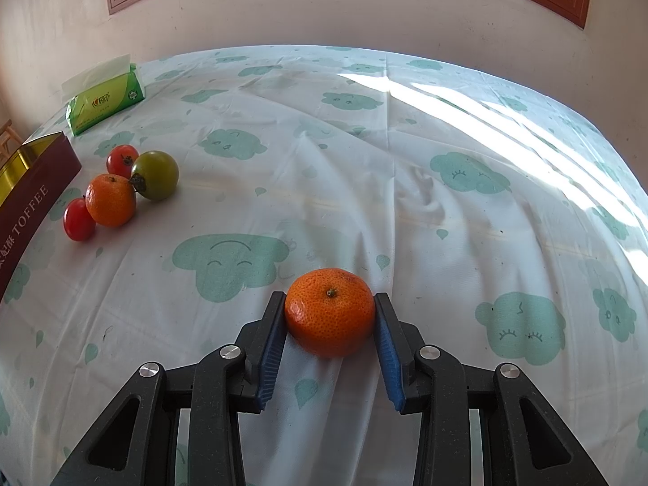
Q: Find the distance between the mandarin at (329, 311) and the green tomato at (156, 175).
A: about 14.4 cm
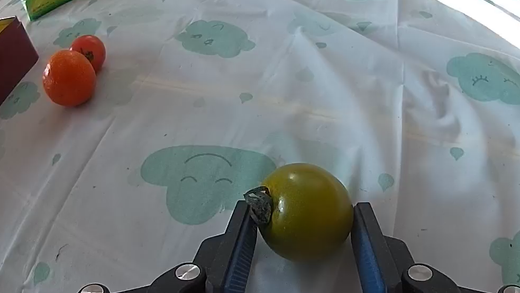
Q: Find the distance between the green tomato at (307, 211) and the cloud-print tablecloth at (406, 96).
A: about 10.3 cm
